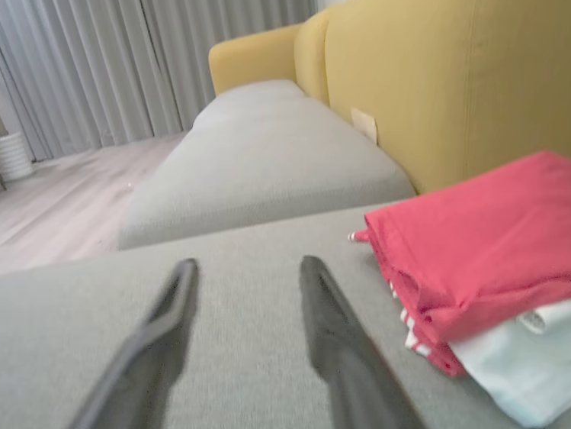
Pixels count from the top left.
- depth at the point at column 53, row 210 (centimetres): 201
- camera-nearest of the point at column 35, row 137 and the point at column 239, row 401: point at column 239, row 401
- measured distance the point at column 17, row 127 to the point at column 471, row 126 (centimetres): 431
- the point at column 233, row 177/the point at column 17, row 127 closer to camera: point at column 233, row 177
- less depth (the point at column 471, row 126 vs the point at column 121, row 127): point at column 471, row 126
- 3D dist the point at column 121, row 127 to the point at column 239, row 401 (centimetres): 399
